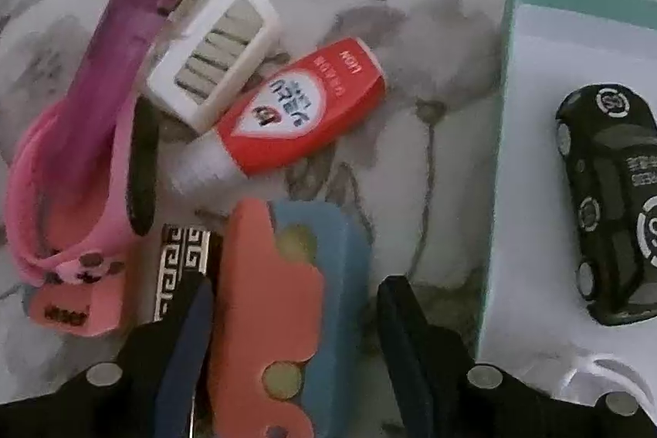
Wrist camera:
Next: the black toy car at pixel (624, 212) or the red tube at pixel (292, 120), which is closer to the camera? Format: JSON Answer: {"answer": "black toy car"}
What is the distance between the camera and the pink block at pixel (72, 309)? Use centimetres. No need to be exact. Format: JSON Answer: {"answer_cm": 13}
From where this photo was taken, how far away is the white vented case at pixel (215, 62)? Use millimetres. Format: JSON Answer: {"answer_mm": 151}
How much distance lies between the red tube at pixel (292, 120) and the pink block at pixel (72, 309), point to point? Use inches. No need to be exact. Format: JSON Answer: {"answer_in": 4}
